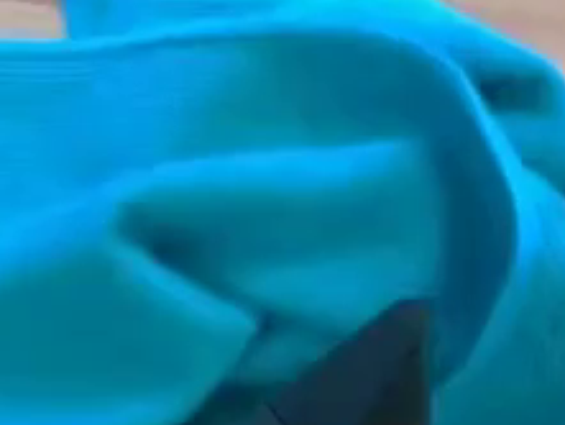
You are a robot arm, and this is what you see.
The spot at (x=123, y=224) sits 0.19 m from the camera.
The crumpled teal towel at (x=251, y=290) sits 0.20 m from the camera.
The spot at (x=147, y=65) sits 0.22 m from the camera.
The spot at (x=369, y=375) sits 0.08 m from the camera.
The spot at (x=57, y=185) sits 0.22 m from the camera.
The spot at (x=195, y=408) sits 0.20 m from the camera.
